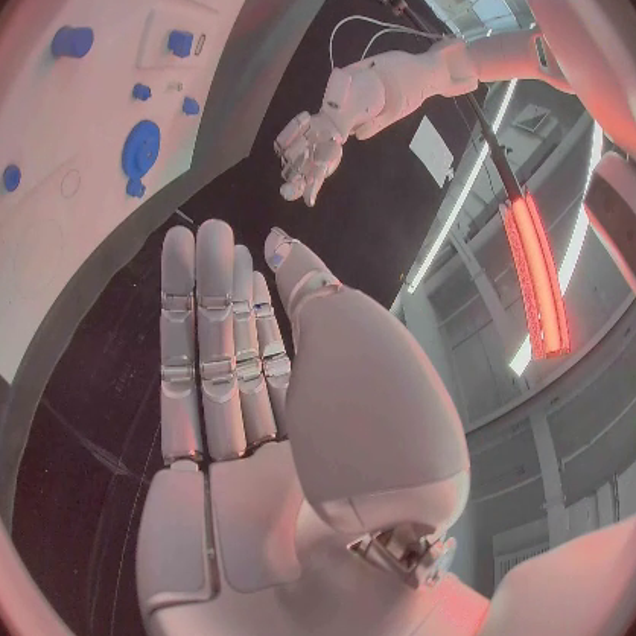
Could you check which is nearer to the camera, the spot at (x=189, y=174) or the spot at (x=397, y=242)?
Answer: the spot at (x=189, y=174)
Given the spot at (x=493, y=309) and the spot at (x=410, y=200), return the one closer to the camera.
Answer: the spot at (x=410, y=200)
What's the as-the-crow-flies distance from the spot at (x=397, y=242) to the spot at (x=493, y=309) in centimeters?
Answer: 156.9 cm
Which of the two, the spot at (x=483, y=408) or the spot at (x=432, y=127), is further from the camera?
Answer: the spot at (x=483, y=408)
